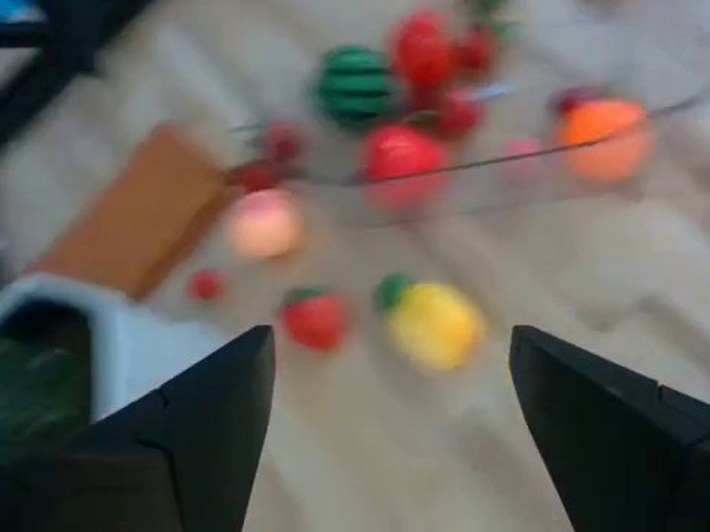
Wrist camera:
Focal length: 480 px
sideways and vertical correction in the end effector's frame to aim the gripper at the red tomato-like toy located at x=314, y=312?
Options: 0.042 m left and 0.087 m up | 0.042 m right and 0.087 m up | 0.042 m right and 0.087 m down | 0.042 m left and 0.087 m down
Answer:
0.042 m left and 0.087 m down
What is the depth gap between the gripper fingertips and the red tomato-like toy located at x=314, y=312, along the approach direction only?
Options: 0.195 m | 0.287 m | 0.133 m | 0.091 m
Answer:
0.195 m
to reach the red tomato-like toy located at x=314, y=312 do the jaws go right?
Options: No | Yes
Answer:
No
